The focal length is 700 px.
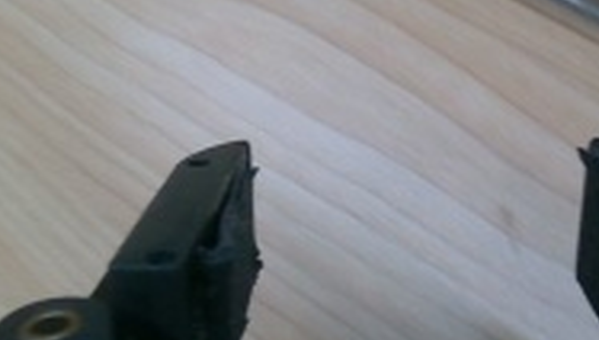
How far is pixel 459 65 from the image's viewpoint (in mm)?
153

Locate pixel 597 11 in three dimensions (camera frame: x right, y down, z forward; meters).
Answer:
(0.070, -0.037, 0.157)

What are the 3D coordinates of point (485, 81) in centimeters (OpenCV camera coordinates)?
(4.1, -1.9, 15.0)

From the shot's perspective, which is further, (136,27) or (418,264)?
(136,27)

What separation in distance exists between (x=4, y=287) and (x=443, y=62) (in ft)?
0.327

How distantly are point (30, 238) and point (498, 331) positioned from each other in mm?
90

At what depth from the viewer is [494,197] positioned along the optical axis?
13.5 cm

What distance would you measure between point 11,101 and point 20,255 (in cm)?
3.8

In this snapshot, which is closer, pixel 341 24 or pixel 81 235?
pixel 81 235

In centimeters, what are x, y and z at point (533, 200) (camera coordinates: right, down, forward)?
(4.6, 0.6, 13.4)

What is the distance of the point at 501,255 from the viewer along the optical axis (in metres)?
0.129

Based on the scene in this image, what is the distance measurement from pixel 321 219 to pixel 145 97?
0.049 meters

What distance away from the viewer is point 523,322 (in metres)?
0.122

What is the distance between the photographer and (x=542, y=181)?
0.136 metres

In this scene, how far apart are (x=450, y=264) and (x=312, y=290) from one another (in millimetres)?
26

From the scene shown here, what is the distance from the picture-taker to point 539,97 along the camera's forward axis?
0.146m

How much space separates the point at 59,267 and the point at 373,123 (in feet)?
0.222

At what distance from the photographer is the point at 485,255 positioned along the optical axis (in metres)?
0.129

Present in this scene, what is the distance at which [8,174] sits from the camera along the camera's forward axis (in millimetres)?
147

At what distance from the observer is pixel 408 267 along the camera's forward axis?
0.130 m

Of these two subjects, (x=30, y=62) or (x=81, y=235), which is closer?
(x=81, y=235)
